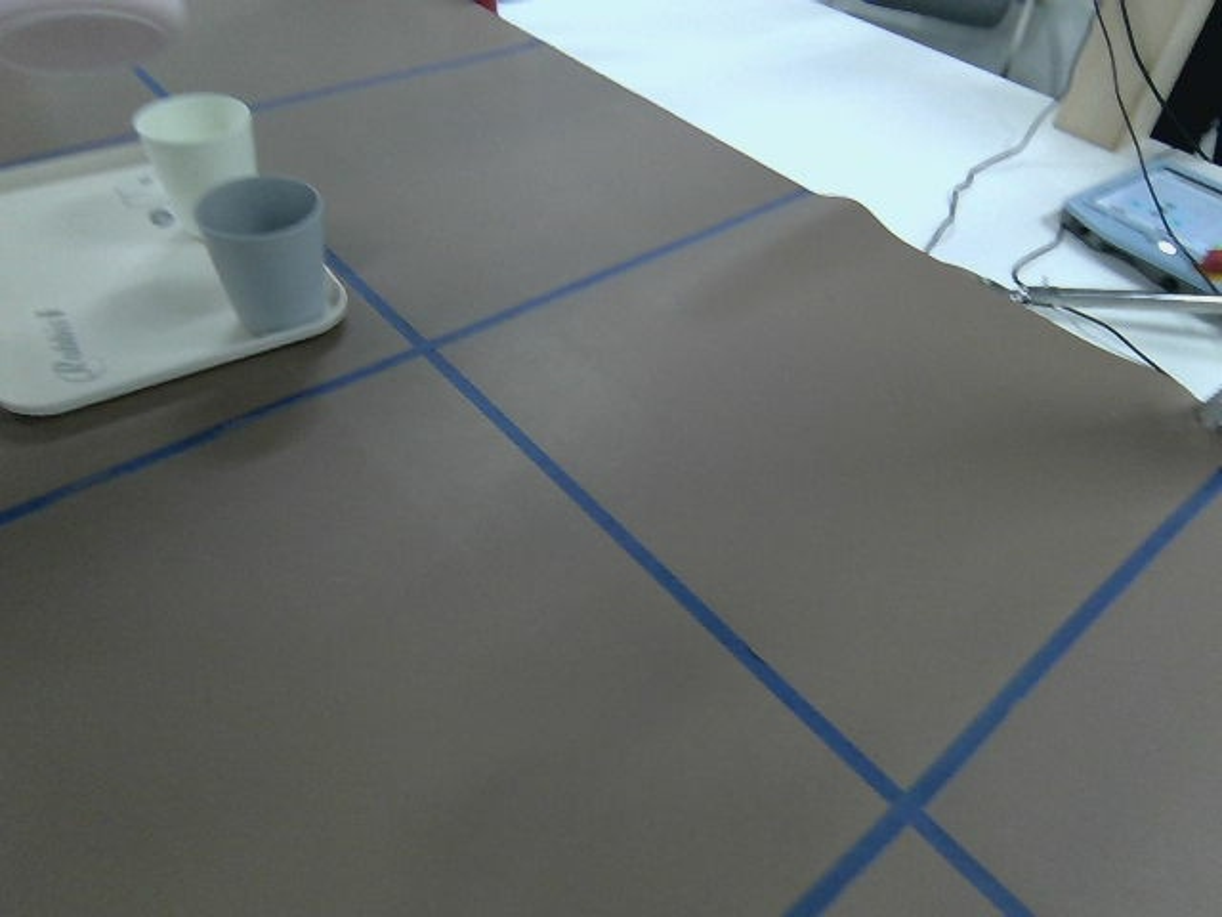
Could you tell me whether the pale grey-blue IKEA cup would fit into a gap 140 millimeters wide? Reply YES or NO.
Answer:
YES
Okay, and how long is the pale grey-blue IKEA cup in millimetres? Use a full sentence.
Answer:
At full length, the pale grey-blue IKEA cup measures close to 98 millimeters.
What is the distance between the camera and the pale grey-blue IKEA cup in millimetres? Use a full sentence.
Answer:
The pale grey-blue IKEA cup is at a depth of 579 millimeters.
